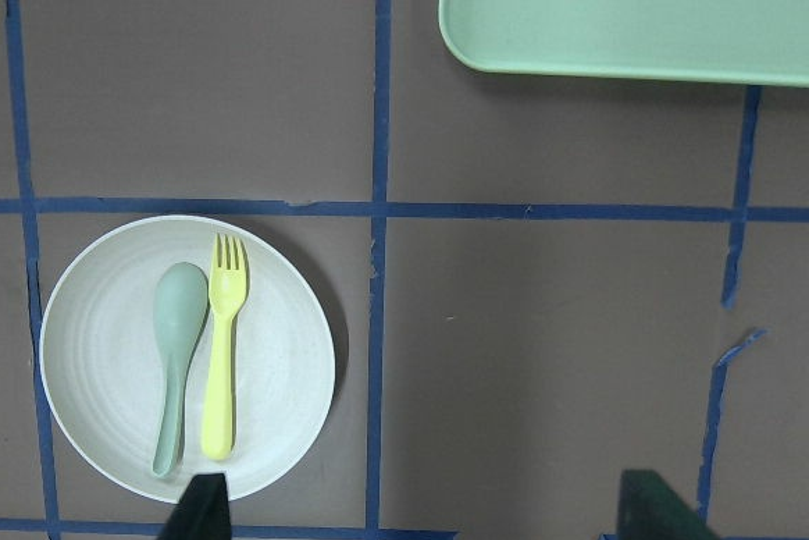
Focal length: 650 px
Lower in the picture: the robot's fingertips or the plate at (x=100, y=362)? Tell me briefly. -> In the picture, the robot's fingertips appear lower than the plate at (x=100, y=362).
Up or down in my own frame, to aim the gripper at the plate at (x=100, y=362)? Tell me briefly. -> Move the gripper down.
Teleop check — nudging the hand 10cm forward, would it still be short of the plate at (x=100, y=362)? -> yes
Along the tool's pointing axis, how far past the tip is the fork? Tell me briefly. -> Roughly 27.8cm ahead of the tips.
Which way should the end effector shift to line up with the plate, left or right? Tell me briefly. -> Should be left.
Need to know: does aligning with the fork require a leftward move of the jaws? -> yes
